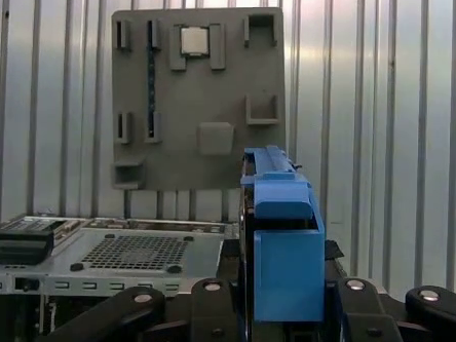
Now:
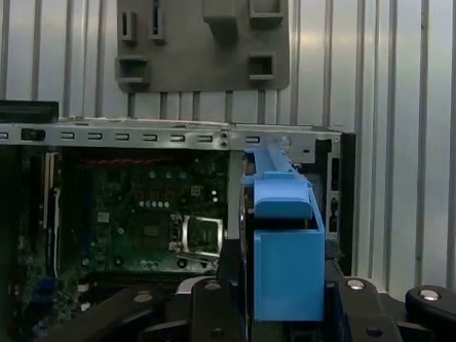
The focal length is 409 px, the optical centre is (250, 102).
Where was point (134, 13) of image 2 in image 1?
[129, 113]
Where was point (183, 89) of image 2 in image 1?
[179, 188]
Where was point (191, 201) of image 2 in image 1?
hidden
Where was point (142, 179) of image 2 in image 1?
hidden
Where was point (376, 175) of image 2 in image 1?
[372, 271]
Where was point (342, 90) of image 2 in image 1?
[339, 187]
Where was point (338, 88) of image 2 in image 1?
[335, 185]
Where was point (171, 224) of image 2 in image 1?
hidden
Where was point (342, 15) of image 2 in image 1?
[339, 111]
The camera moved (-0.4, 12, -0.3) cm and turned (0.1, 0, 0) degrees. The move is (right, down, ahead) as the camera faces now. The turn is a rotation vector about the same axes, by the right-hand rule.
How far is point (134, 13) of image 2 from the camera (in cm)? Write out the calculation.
In image 1: (129, 113)
Lens distortion: small
With the camera's turn undone = (129, 113) rotated by (-0.1, 0, 0) degrees = (129, 114)
Shift in y = 114 − 13 = 101 px
Pixels from centre = 114 − 102 = 12 px
Depth = (focal length × move down − pixels from centre × move ahead) ÷ shift = (409 × 12 − 12 × (-0.3)) ÷ 101 = (4908 − (-3.6)) ÷ 101 = 4911.6 ÷ 101 = 48.6 cm
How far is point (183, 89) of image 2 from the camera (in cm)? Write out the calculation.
In image 1: (179, 188)
Lens distortion: small
With the camera's turn undone = (179, 188) rotated by (-0.1, 0, 0) degrees = (179, 189)
Shift in y = 189 − 89 = 100 px
Pixels from centre = 189 − 102 = 87 px
Depth = (focal length × move down − pixels from centre × move ahead) ÷ shift = (409 × 12 − 87 × (-0.3)) ÷ 100 = (4908 − (-26.1)) ÷ 100 = 4934.1 ÷ 100 = 49.3 cm
